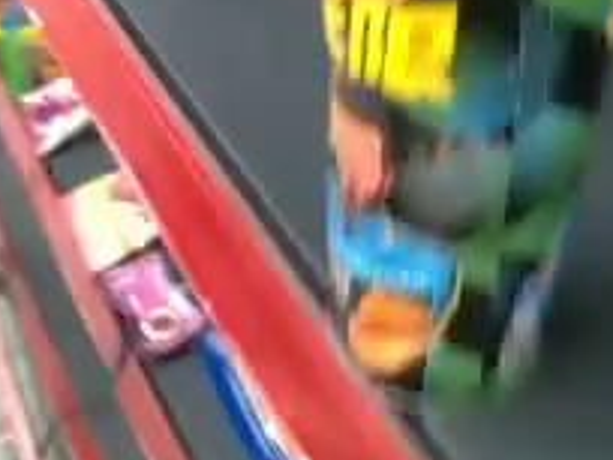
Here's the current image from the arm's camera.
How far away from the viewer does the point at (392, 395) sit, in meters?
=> 0.292 m
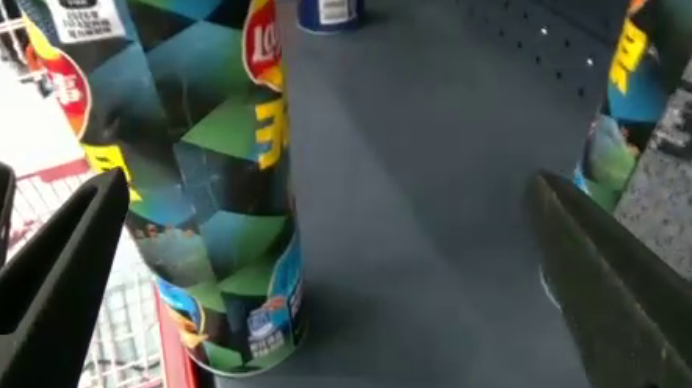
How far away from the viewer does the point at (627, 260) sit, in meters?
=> 0.096 m
